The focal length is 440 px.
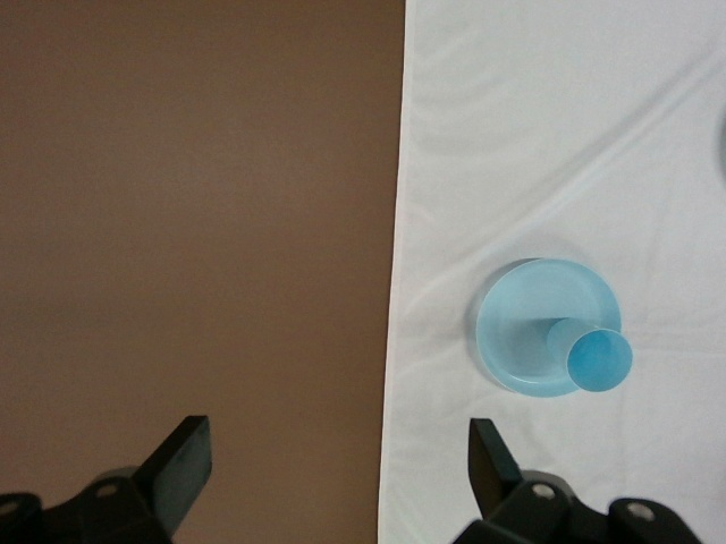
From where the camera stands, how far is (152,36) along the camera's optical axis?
21.10 inches

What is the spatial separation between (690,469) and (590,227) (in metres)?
0.37

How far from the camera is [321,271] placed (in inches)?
22.56

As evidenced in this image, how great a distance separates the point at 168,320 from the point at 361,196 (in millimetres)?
306

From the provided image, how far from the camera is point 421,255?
0.57 m

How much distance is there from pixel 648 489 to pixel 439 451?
0.973 feet

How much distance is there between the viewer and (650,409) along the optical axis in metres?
0.59

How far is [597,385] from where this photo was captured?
1.645 feet

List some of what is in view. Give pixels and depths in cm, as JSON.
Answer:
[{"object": "blue cup", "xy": [599, 358], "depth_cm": 51.6}, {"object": "blue plate", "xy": [521, 330], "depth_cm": 57.3}]

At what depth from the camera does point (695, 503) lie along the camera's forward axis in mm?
609

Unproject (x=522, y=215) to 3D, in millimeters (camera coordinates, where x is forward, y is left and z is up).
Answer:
(555, -197, 77)

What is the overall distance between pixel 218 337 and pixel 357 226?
24.0 centimetres

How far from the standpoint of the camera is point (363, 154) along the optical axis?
1.803ft

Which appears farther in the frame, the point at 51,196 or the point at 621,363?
the point at 51,196

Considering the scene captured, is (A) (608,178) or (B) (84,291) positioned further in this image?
(B) (84,291)

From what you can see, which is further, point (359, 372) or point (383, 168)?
point (359, 372)

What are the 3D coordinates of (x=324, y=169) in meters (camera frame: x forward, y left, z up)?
(0.554, 0.052, 0.135)

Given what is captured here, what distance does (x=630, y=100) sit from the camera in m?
0.53
